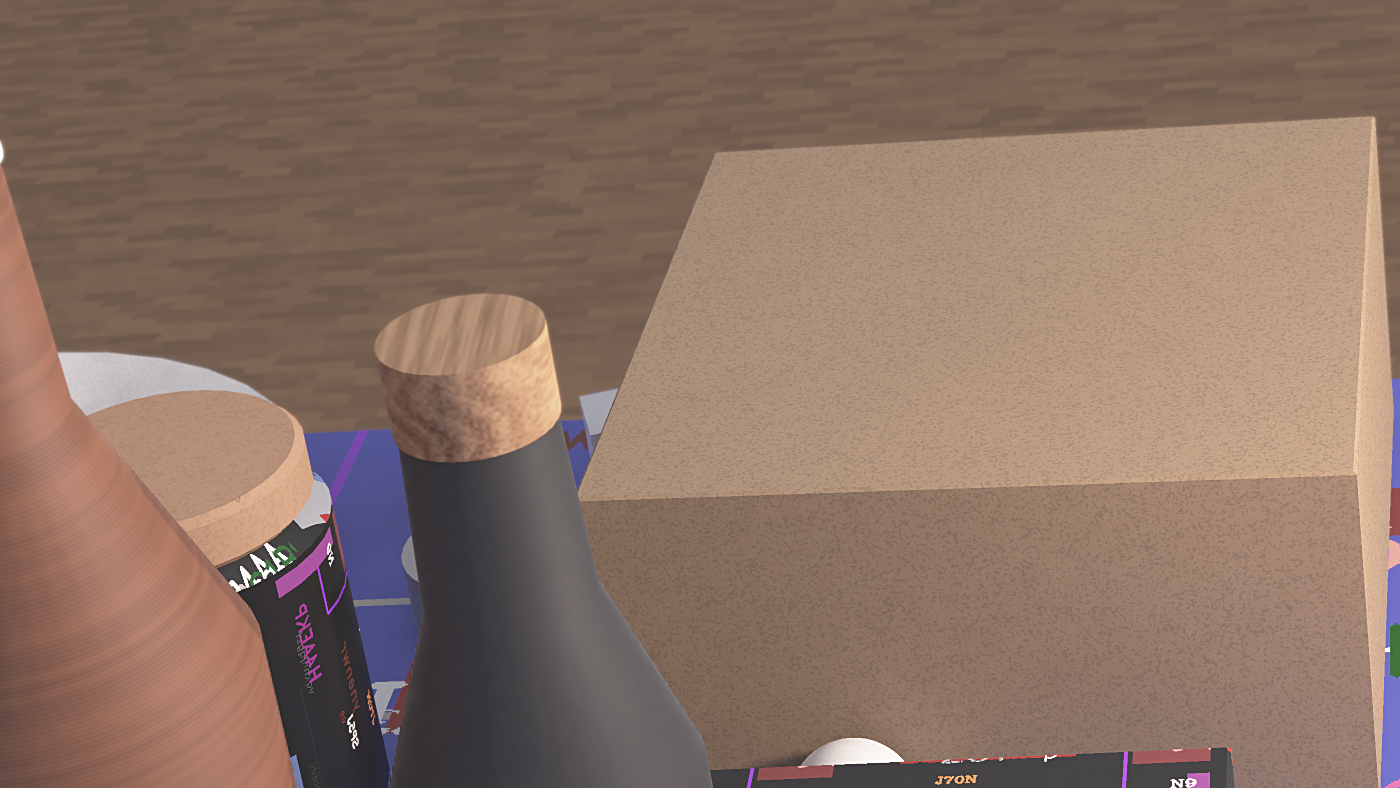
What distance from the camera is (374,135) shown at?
288.7 centimetres

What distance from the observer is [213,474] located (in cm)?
88.1

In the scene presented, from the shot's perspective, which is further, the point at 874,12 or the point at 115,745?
the point at 874,12

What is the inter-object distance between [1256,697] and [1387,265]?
1627 mm

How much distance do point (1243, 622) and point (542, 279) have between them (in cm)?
178.1

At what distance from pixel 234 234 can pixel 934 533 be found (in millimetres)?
1948

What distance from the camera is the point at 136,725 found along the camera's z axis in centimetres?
61.8

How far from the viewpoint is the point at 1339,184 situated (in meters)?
0.962

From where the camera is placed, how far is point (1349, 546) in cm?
84.2

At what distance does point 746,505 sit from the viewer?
0.865 meters

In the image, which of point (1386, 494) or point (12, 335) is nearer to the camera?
point (12, 335)

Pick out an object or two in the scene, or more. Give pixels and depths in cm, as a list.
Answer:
- box [1018,451]: 86.2 cm

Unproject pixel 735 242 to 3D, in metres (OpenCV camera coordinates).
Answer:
(0.009, -0.040, 0.983)

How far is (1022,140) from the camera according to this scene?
3.326 ft

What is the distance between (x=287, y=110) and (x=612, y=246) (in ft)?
1.392

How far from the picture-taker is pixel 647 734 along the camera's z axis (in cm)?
66.6

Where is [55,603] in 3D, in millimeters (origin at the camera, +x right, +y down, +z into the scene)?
(-106, 35, 613)

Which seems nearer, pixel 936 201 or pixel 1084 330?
pixel 1084 330
